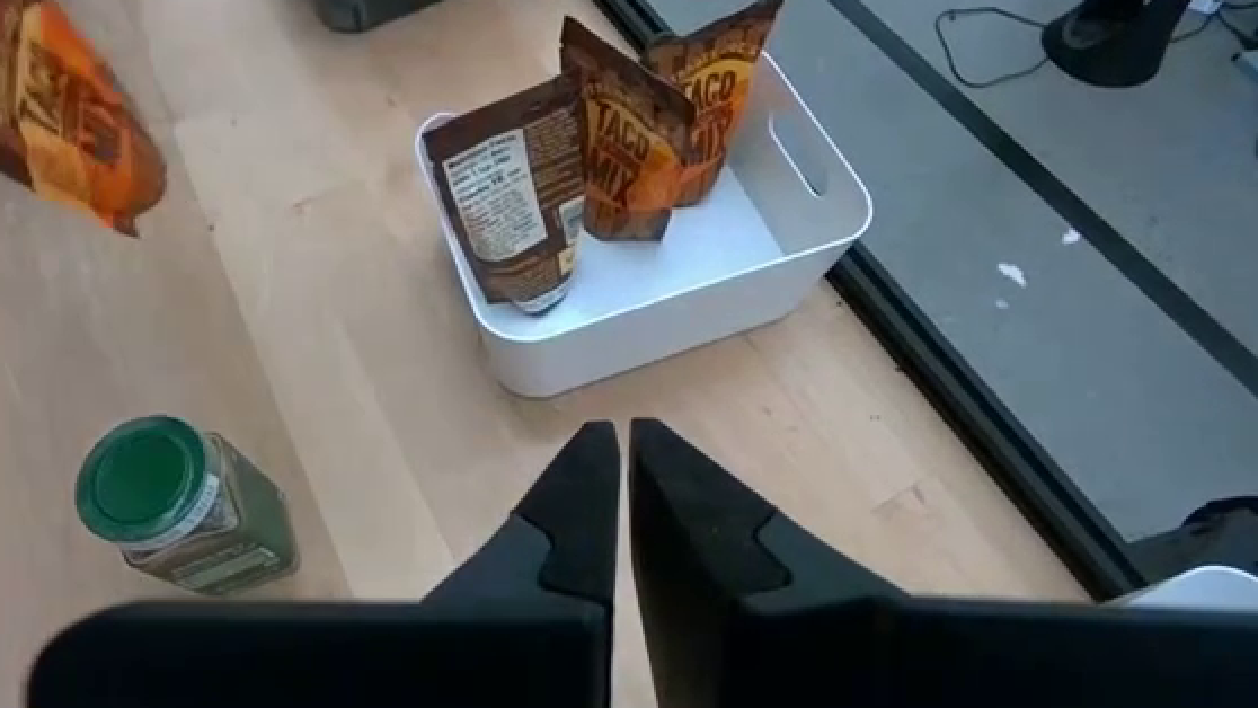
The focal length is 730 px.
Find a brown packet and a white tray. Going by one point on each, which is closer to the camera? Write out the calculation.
Brown packet: at (639, 111), depth ≈ 34.9 cm
White tray: at (754, 224), depth ≈ 43.2 cm
Compare the depths: 34.9 < 43.2
Closer to the camera: brown packet
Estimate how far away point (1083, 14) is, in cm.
172.4
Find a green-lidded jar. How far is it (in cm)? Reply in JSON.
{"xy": [176, 499], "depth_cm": 24.6}
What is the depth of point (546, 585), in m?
0.06
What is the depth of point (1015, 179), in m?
1.56
